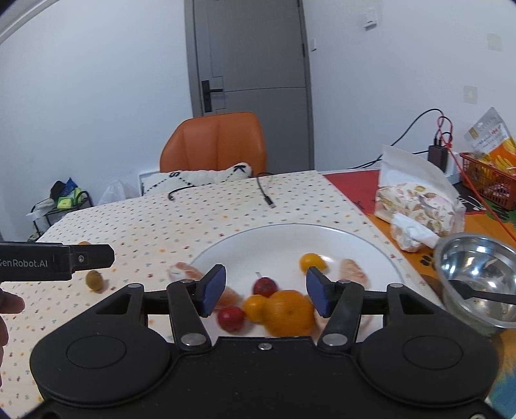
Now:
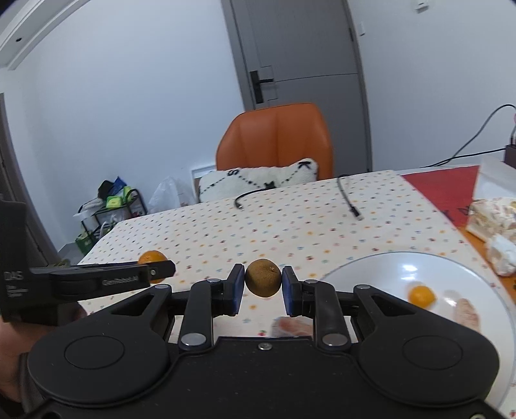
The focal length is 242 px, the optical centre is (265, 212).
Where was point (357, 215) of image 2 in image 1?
[270, 204]
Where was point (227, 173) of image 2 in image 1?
[169, 175]
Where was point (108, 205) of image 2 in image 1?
[59, 206]
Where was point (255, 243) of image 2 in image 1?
[179, 225]
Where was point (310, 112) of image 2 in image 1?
[249, 120]
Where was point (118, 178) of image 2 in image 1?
[70, 179]
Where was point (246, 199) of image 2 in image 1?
[178, 193]
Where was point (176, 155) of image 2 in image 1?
[126, 159]
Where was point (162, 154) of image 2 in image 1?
[113, 157]
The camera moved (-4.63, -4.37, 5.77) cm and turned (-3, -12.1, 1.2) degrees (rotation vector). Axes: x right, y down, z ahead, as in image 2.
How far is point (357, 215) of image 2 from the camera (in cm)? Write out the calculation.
Same point in image 1: (270, 204)
Lens distortion: too large to triangulate
Depth by eye ≈ 36.3 cm
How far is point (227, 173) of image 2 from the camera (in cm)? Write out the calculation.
Same point in image 1: (169, 175)
Lens distortion: too large to triangulate
Depth by eye ≈ 89.5 cm
